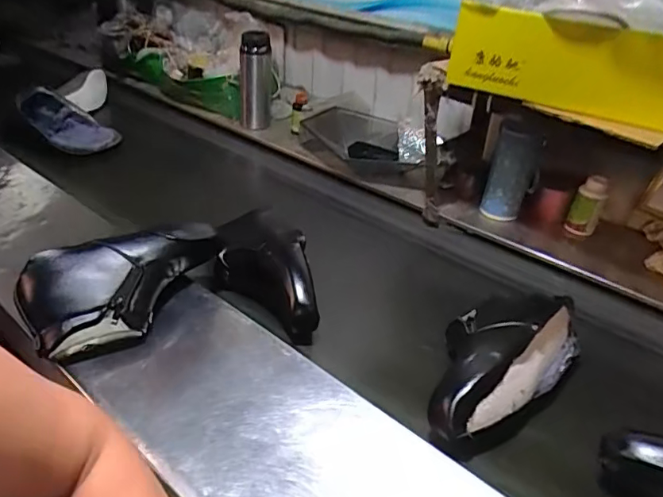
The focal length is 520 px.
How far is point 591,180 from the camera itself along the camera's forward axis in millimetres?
980

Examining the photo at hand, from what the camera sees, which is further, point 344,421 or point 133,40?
point 133,40

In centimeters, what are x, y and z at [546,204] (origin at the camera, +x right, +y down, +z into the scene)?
(41.0, -8.4, 103.4)

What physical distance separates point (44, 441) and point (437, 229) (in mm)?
847

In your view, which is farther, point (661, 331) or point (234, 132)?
point (234, 132)

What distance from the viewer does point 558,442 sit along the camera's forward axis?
0.649m

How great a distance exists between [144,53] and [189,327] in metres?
0.947

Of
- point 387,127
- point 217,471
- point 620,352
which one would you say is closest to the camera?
point 217,471

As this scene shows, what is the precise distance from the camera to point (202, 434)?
56.6cm

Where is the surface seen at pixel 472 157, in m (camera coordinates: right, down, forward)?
(0.287, -0.187, 1.098)

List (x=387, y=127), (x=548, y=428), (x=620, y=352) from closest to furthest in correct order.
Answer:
(x=548, y=428) < (x=620, y=352) < (x=387, y=127)

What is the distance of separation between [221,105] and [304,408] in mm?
920

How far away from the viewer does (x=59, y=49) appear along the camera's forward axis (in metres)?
1.599

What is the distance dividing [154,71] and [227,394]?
1.090 m

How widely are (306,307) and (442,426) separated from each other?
0.242 meters

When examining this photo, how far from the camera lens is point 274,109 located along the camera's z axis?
4.658ft

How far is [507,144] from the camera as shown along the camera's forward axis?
98.4cm

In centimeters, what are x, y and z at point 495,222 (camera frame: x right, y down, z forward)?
(31.3, -5.0, 103.3)

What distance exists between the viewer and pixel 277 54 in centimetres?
139.2

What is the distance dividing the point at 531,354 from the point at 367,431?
0.235 metres

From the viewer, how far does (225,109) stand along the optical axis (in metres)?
1.320

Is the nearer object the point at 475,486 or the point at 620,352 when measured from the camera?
the point at 475,486

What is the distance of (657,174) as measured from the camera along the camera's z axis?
995mm
